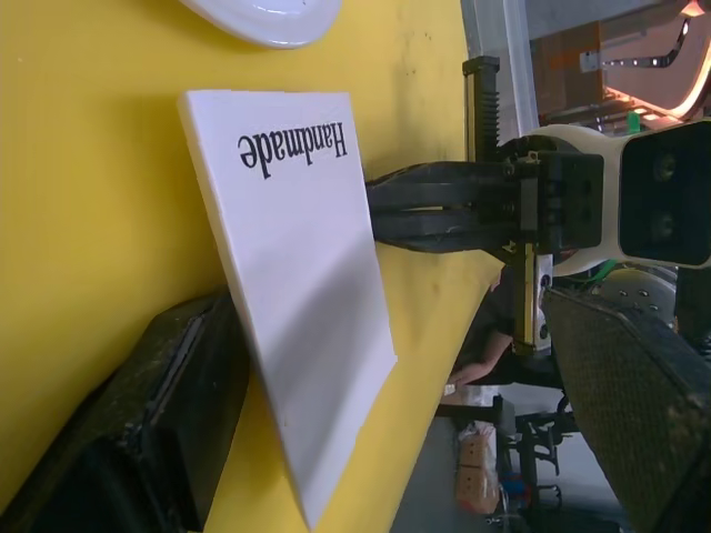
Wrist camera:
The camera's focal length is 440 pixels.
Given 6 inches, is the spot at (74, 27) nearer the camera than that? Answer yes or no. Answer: yes
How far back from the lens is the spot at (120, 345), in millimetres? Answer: 70 millimetres
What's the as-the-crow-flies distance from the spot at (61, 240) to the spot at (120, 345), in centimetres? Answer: 2 centimetres
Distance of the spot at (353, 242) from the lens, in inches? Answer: 5 inches
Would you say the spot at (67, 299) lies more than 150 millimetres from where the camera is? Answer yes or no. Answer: no
